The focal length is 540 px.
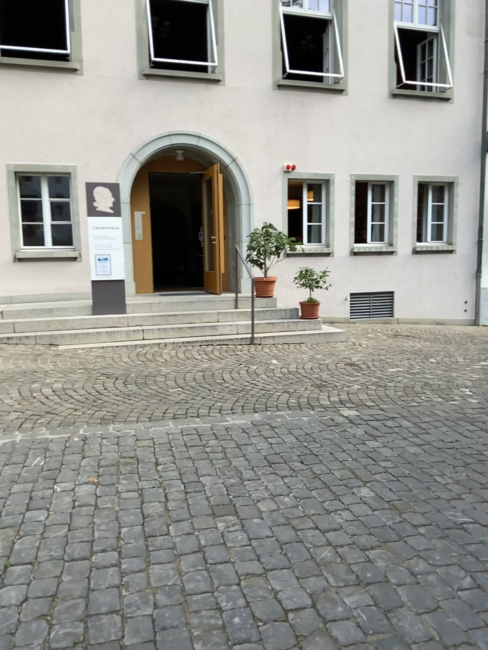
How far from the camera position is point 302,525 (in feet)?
9.09

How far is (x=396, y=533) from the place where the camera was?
2699 millimetres

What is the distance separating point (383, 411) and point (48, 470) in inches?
117

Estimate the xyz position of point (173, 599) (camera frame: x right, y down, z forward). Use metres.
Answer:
(-0.29, 1.10, 2.15)

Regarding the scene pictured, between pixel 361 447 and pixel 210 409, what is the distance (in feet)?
5.01

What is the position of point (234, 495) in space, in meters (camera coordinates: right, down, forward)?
(-0.06, 1.00, 3.13)

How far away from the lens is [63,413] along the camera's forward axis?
466 centimetres

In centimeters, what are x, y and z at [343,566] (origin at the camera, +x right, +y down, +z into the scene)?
(44, 108, 240)

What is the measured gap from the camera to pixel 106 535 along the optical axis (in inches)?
104

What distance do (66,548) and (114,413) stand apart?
2.24 meters

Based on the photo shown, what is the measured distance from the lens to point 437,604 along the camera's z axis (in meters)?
2.15

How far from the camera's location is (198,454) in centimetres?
381

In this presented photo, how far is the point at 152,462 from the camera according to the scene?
3.63m

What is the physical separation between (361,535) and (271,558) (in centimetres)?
50

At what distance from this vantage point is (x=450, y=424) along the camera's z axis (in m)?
4.63

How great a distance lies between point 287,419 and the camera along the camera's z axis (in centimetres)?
474

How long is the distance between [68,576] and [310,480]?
158 centimetres
